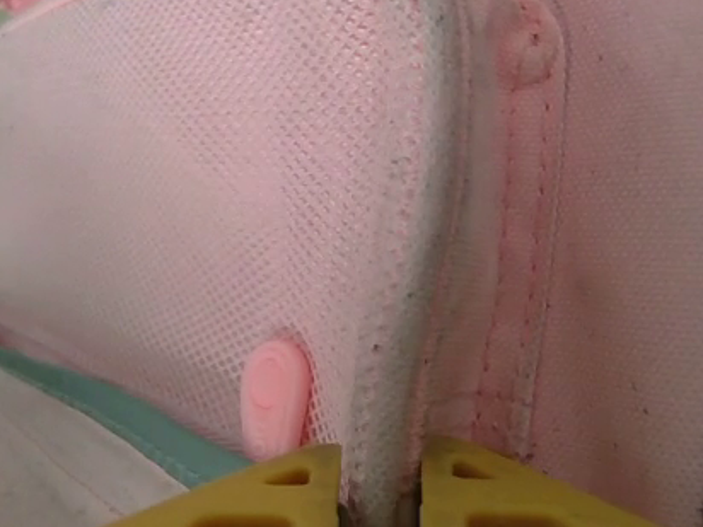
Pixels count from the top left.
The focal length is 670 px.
As seen in the photo, which lies farther from the camera: the point at (255,376) or the point at (458,522)?
point at (255,376)
Which is the closer of the two, the point at (200,89) or the point at (372,444)?
point at (372,444)
the camera and the point at (497,478) less than 150 mm apart?
yes
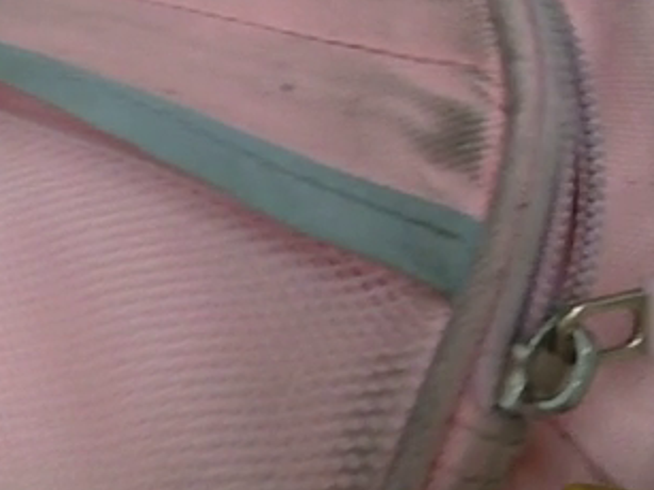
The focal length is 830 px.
the camera and the point at (316,399) less than 70 mm apart?
no
